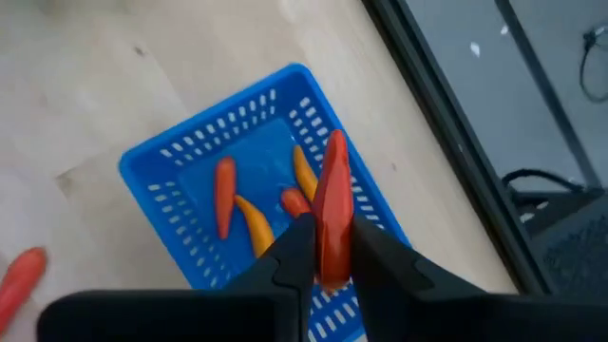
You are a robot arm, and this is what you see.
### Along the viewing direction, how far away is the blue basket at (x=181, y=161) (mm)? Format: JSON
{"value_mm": 197}

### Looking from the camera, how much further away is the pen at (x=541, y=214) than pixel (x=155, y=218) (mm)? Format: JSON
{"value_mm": null}

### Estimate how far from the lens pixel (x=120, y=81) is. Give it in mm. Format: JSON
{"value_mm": 205}

